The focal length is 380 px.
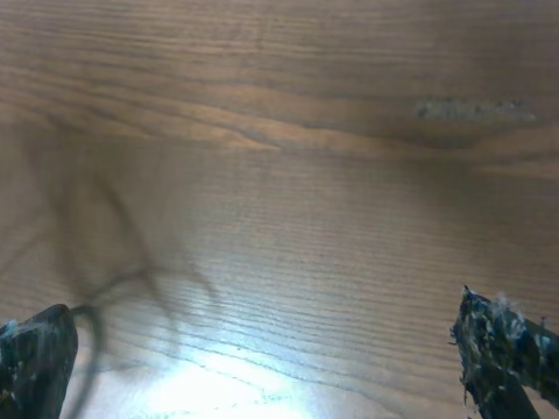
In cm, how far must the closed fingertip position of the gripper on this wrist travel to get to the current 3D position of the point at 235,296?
19.7

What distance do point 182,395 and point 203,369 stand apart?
25mm

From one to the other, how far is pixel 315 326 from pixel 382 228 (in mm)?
87

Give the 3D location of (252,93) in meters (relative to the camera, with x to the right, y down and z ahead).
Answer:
(-0.023, -0.094, 0.306)

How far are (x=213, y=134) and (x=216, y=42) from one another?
8.1 centimetres

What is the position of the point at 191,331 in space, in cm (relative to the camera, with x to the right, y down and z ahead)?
(-6.8, 9.4, 28.7)

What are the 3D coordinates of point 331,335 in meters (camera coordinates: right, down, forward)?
(0.037, 0.092, 0.277)

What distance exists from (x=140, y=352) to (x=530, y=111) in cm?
34.4

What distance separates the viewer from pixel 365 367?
0.894 ft

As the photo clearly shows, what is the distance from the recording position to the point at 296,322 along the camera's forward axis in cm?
28.1

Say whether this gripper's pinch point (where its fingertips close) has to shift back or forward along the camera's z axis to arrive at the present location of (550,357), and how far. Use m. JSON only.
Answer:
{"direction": "back", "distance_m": 0.025}

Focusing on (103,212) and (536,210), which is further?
(103,212)

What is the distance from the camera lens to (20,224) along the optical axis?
31.2cm

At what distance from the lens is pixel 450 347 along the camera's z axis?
10.58 inches

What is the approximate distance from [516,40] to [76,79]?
0.360 m

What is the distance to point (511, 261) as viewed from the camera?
0.272 metres

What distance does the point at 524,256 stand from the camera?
27.2cm

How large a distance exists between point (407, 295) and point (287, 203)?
0.109 meters

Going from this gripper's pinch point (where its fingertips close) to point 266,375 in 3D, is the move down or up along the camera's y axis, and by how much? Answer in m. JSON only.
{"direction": "down", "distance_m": 0.088}

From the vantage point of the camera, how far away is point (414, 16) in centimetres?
30.1

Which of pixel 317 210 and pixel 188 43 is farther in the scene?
pixel 188 43

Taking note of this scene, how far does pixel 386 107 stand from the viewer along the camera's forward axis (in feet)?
0.966

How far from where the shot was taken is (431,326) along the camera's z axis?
272 mm

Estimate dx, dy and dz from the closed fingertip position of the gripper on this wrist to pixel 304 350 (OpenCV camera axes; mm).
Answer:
(24, 69, 183)
